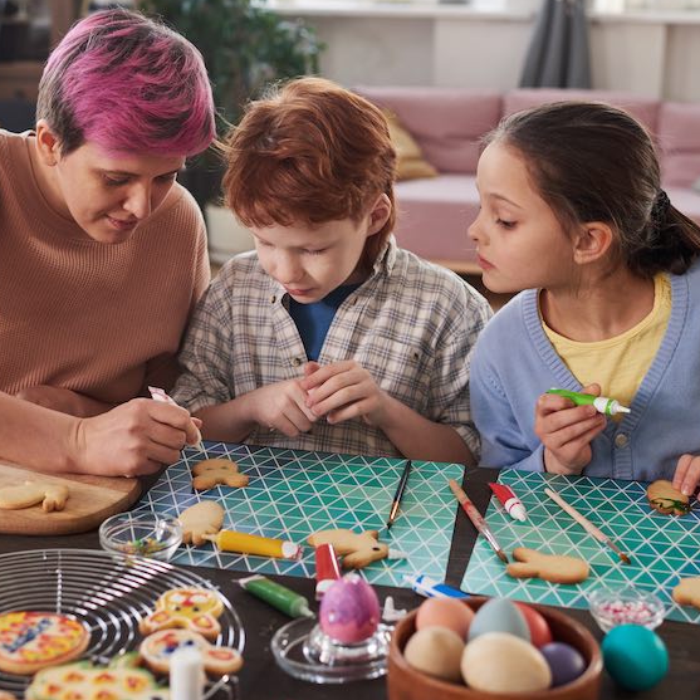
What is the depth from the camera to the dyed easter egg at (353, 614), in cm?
108.5
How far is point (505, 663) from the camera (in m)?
0.898
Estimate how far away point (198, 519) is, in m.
1.330
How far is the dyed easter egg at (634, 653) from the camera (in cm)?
102.6
